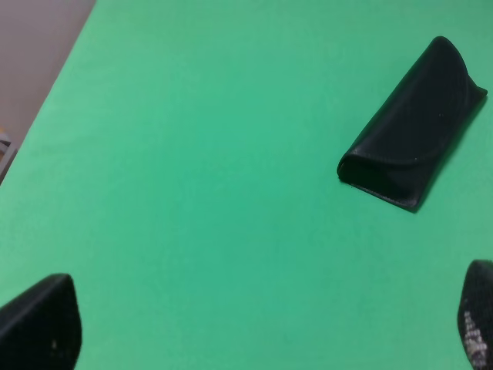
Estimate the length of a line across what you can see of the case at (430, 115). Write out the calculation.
True span ≈ 14.9 cm
Endpoints: (372, 194), (466, 69)
Span in the image = sqrt((466 - 372)^2 + (194 - 69)^2) = 156 px
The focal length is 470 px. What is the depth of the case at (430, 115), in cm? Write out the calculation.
Depth = focal length * true span / span in the image = 470 * 14.9 / 156 = 44.9 cm
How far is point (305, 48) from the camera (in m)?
0.524
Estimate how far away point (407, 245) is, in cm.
38.8
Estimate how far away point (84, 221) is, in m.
0.409
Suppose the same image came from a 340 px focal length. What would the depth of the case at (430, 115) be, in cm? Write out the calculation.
Depth = focal length * true span / span in the image = 340 * 14.9 / 156 = 32.5 cm
